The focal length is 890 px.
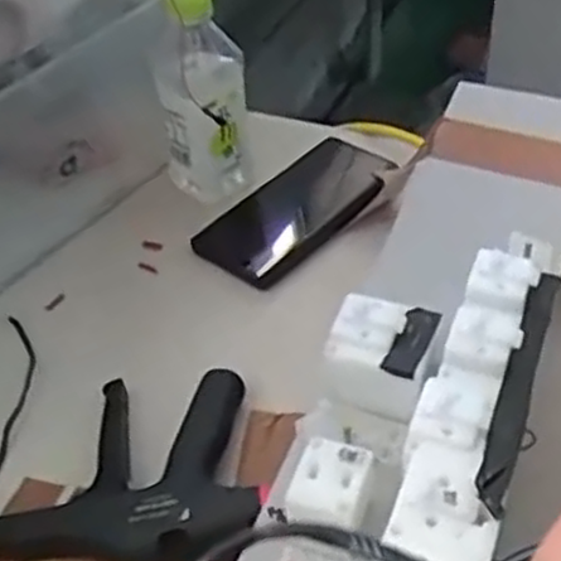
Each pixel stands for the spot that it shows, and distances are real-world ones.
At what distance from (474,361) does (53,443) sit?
0.275m

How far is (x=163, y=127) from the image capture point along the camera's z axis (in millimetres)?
717

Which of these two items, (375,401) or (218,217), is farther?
(218,217)

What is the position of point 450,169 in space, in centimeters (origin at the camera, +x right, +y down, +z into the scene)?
(11.5, -7.5, 59.5)

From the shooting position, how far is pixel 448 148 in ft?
2.047

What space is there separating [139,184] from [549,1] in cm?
69.0

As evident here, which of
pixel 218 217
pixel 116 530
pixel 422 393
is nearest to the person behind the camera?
pixel 422 393

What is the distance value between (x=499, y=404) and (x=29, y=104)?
1.198 feet

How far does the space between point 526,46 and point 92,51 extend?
29.22 inches

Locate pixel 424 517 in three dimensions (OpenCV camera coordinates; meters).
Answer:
(0.061, 0.101, 0.370)

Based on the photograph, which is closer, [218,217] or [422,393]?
[422,393]

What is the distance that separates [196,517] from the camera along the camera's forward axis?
1.545ft

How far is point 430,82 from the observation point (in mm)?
2690

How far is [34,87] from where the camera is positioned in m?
0.590

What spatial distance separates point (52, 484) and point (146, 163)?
11.62 inches

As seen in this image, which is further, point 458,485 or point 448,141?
point 448,141

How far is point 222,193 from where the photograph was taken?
2.337ft

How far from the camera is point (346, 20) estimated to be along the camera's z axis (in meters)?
2.711

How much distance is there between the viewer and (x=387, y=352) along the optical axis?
438mm

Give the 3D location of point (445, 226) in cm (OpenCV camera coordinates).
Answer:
(10.6, -3.5, 56.7)

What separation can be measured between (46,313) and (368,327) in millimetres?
291

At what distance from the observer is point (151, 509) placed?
1.560 feet

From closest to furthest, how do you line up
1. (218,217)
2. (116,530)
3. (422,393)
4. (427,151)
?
(422,393) → (116,530) → (427,151) → (218,217)
